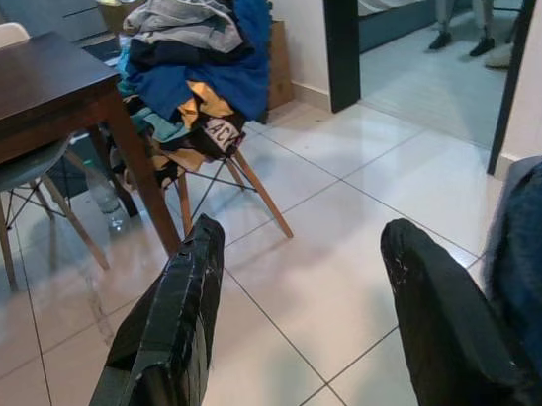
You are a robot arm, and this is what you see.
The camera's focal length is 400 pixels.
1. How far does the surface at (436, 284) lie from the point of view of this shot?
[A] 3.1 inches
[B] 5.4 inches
[A]
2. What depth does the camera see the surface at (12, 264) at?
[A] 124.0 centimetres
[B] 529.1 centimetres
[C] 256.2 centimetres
[A]
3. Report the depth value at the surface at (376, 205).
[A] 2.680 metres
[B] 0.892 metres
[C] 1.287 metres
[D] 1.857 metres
[C]
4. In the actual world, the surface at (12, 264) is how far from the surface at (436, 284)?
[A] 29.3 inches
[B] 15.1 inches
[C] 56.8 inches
[C]
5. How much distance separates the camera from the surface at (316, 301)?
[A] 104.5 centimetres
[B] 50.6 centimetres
[A]
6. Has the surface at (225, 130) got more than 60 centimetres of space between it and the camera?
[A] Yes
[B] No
[A]
